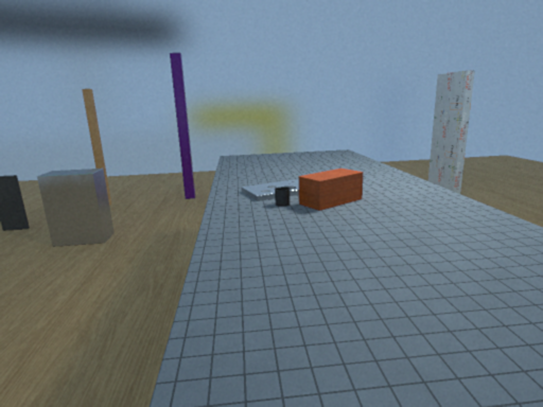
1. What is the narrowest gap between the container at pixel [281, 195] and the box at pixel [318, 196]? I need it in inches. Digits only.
1.0
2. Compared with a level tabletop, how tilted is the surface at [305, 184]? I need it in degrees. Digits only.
89
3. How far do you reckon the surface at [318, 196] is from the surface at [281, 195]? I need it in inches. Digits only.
4.4
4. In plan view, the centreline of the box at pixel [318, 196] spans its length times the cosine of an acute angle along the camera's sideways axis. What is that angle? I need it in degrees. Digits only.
36
